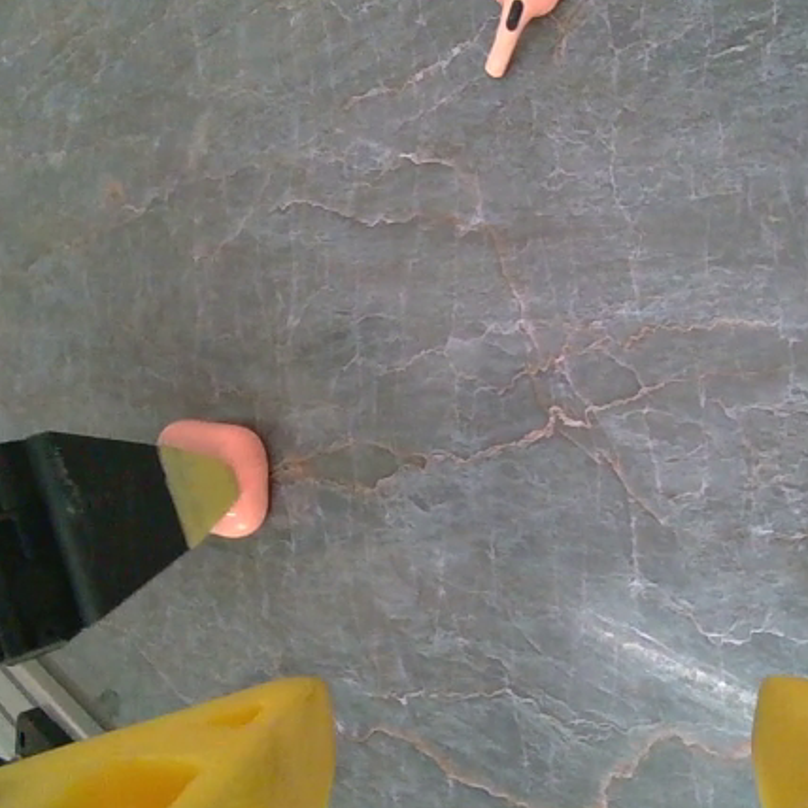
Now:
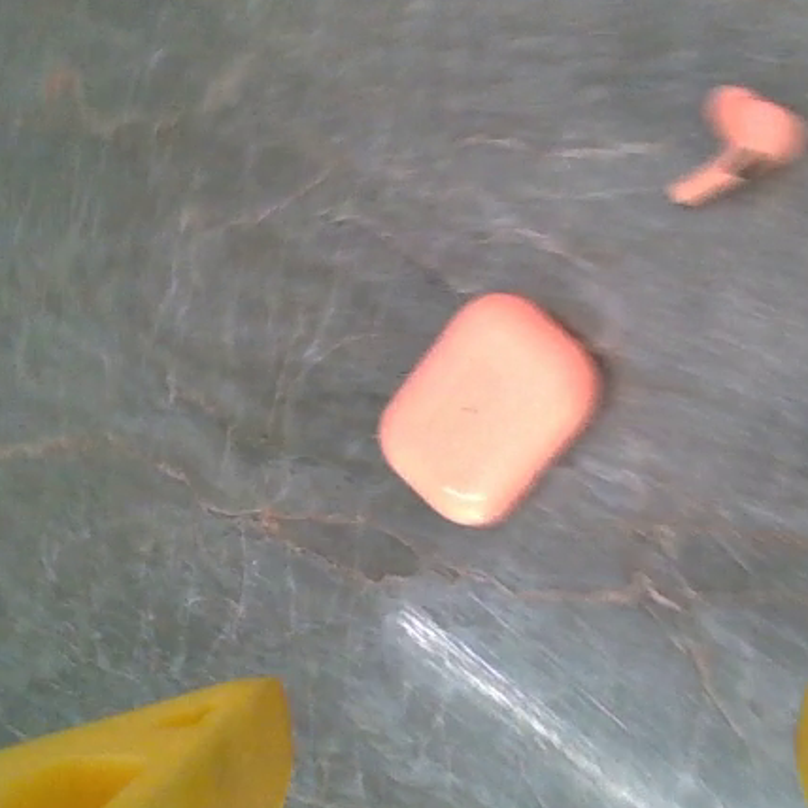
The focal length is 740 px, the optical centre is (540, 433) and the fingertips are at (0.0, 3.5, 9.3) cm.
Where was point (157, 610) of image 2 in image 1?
[244, 568]
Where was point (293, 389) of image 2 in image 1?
[287, 354]
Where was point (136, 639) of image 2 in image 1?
[237, 596]
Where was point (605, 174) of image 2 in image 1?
[442, 82]
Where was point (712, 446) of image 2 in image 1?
[574, 271]
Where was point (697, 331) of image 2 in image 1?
[537, 177]
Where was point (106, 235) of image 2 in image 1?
[156, 287]
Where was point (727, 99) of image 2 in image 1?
out of view
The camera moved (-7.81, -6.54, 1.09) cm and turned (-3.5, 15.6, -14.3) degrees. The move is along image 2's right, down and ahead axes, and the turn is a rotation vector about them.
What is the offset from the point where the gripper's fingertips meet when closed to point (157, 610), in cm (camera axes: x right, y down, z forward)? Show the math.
Same point in image 1: (244, 568)
Lens distortion: small
Corrected for the turn = (244, 568) rotated by (3.5, -15.6, 14.3) degrees = (-45, 423)
Parallax in x = -45 - 157 = -202 px
Pixels from centre = -45 - 540 = -585 px
Depth = (focal length * move right - pixels from centre * move ahead) / parallax = (740 * (-7.81) - (-585) * 1.09) / (-202) = (-5779.4 - (-637.65)) / (-202) = -5141.75 / (-202) = 25.5 cm
Right of the camera ≈ -13.4 cm
Down from the camera ≈ 6.1 cm
Offset = (right, down, depth) - fingertips = (-13.4, 6.1, 25.5) - (0.0, 3.5, 9.3) = (-13.4, 2.6, 16.2) cm
Is that point where the fingertips would close? no
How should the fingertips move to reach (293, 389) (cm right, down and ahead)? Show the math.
Same point in image 1: (287, 354)
Lens distortion: small
Corrected for the turn = (287, 354) rotated by (3.5, -15.6, 14.3) degrees = (69, 196)
Parallax in x = 69 - 293 = -224 px
Pixels from centre = 69 - 540 = -471 px
Depth = (focal length * move right - pixels from centre * move ahead) / parallax = (740 * (-7.81) - (-471) * 1.09) / (-224) = (-5779.4 - (-513.39)) / (-224) = -5266.01 / (-224) = 23.5 cm
Right of the camera = (x - centre x) * depth / focal length = (293 - 540) * 23.5 / 740 = -7.8 cm
Down from the camera = (y - centre y) * depth / focal length = (389 - 433) * 23.5 / 740 = -1.4 cm
Offset = (right, down, depth) - fingertips = (-7.8, -1.4, 23.5) - (0.0, 3.5, 9.3) = (-7.8, -4.9, 14.2) cm
Is that point where the fingertips would close? no
